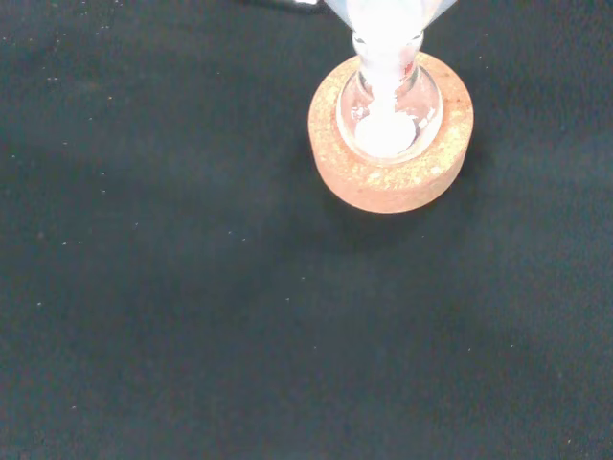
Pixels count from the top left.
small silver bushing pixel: not visible
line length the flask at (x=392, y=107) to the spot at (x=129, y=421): 189 millimetres
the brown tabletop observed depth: not in frame
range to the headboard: not visible
